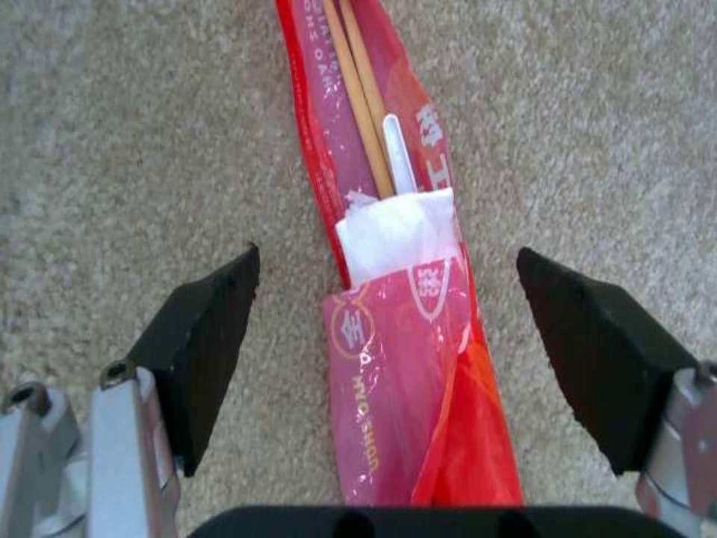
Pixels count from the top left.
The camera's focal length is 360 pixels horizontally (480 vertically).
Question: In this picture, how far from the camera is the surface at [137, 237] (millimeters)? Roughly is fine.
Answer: 140

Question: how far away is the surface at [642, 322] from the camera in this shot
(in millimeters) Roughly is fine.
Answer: 87

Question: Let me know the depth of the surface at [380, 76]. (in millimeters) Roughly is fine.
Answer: 153

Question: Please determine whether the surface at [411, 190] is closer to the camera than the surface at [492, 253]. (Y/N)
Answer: Y.

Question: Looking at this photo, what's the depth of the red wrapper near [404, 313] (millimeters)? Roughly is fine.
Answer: 134

